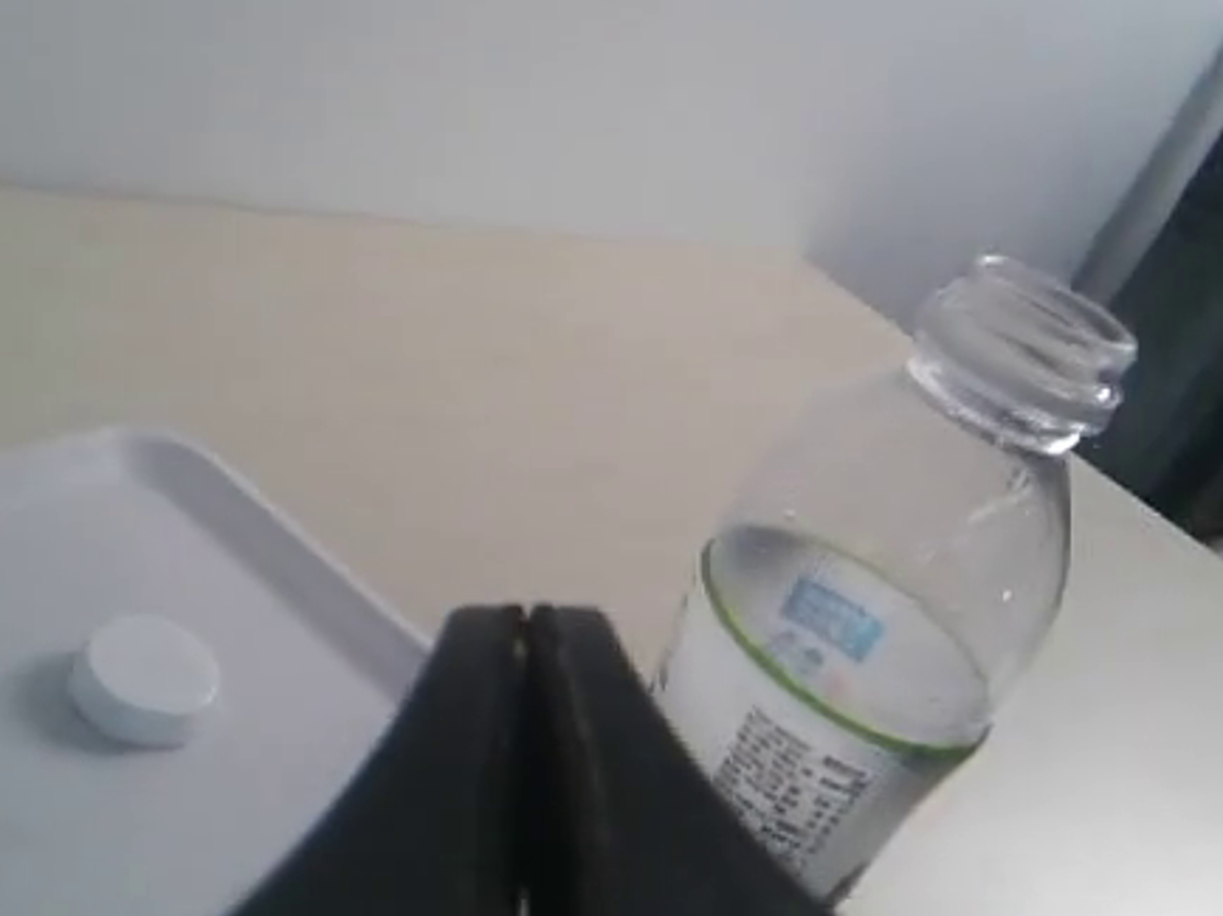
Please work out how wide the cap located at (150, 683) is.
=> ~1.5 inches
